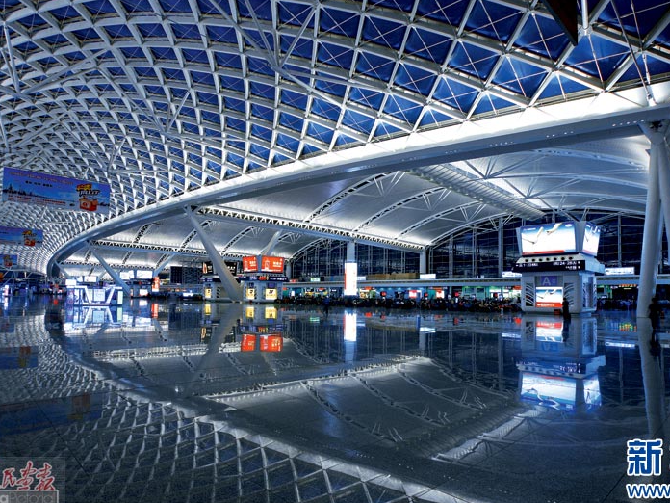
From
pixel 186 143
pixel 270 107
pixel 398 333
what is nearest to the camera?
pixel 398 333

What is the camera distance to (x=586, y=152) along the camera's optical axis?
30660mm

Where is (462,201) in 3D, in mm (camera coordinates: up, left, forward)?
(6461, -16608, 57401)

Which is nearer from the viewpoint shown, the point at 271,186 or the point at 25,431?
the point at 25,431

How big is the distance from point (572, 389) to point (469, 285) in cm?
5954

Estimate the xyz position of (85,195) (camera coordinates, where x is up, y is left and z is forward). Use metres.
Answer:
(3.45, 15.32, 26.73)

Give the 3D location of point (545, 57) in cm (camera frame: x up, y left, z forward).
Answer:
(927, -1005, 2111)

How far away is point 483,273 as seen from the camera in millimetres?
70074

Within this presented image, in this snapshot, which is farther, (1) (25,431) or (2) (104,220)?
(2) (104,220)

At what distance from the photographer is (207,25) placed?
70.3 feet

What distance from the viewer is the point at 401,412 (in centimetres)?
553

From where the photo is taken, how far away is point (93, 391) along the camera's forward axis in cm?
634

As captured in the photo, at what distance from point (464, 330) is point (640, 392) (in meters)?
12.1

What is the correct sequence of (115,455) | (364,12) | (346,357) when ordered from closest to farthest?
1. (115,455)
2. (346,357)
3. (364,12)

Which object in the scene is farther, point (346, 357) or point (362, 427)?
point (346, 357)

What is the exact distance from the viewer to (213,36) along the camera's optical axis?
75.5 ft

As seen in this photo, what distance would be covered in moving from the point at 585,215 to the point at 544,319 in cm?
3915

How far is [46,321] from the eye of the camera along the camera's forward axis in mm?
20183

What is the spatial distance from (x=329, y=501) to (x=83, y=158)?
147 ft

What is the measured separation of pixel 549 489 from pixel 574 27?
19.9 ft

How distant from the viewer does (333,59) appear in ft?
78.1

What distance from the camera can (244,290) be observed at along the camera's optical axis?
58912 millimetres

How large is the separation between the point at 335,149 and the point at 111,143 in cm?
1975
